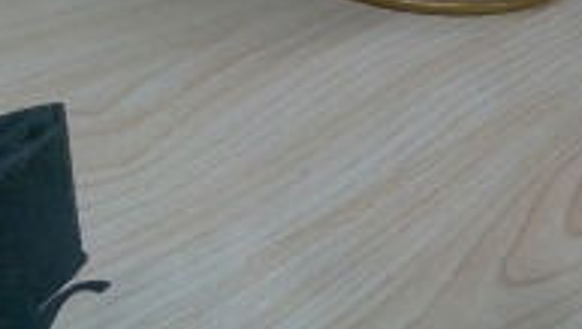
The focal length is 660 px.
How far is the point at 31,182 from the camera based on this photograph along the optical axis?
0.081 metres

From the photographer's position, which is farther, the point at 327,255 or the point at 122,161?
the point at 122,161

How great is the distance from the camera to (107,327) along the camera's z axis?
0.502 feet

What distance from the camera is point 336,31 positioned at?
0.806ft

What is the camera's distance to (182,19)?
0.808 ft

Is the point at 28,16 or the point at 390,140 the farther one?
the point at 28,16

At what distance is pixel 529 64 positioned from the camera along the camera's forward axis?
235mm

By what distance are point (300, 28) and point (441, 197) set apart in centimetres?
9.4

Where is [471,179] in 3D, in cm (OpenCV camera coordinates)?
(5.3, 0.4, 19.1)

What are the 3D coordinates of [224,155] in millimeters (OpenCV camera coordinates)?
(-19, -3, 195)

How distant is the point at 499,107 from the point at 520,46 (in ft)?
0.136

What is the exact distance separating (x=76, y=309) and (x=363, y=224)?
7.4 centimetres

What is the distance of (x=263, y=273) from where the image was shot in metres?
0.165

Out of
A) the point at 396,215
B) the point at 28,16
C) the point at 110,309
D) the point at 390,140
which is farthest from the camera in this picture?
the point at 28,16

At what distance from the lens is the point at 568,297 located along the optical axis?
16.2 centimetres

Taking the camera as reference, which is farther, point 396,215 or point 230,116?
point 230,116

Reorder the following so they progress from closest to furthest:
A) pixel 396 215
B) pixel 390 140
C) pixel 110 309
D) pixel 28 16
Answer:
pixel 110 309, pixel 396 215, pixel 390 140, pixel 28 16

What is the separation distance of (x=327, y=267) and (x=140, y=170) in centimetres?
6.1

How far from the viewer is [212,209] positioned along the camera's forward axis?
17.9 cm

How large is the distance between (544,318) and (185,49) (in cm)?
14.6

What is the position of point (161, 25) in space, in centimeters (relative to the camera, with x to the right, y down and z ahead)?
(-4.8, -5.2, 24.2)

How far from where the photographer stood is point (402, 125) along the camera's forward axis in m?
0.207

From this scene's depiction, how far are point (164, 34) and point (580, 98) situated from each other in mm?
150
